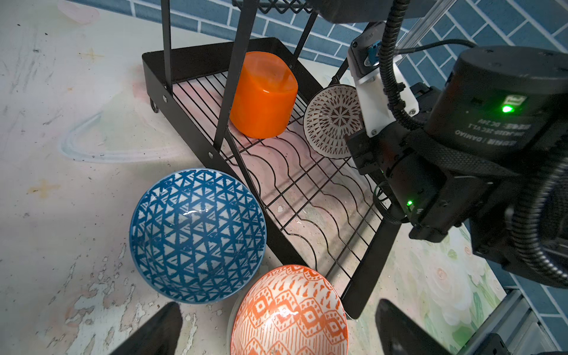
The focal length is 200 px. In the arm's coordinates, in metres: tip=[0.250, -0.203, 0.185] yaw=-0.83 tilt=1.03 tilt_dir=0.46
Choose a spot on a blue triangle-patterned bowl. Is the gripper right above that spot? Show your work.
Blue triangle-patterned bowl: pixel (198, 226)
Where the gripper would land: (213, 312)
Gap right in the image: about -0.034 m
Gap up in the image: about 0.080 m
Image right, in the arm's axes = (cos(yaw), sin(yaw)) = (cos(-0.83), sin(-0.83)) = (0.675, -0.738)
Image up, in the arm's axes = (-sin(yaw), cos(yaw)) = (0.738, 0.675)
Move = gap right * image right + gap up * image up = -0.034 * (0.675, -0.738) + 0.080 * (0.738, 0.675) = (0.036, 0.079) m
New position = tip + move = (0.250, -0.203) + (0.036, 0.079) = (0.286, -0.124) m
Length of the move = sqrt(0.036^2 + 0.079^2) = 0.087 m
Lined up (within 0.02 m)? 0.087 >= 0.02, so no
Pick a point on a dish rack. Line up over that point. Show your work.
Dish rack: pixel (328, 232)
Where the gripper would land: (213, 312)
Gap right in the image: about 0.175 m
Gap up in the image: about 0.108 m
Image right, in the arm's axes = (cos(yaw), sin(yaw)) = (cos(-0.83), sin(-0.83)) = (0.675, -0.738)
Image up, in the arm's axes = (-sin(yaw), cos(yaw)) = (0.738, 0.675)
Move = gap right * image right + gap up * image up = 0.175 * (0.675, -0.738) + 0.108 * (0.738, 0.675) = (0.198, -0.056) m
New position = tip + move = (0.250, -0.203) + (0.198, -0.056) = (0.448, -0.259) m
Length of the move = sqrt(0.198^2 + (-0.056)^2) = 0.206 m
Lined up before moving (within 0.02 m)? 0.206 >= 0.02, so no
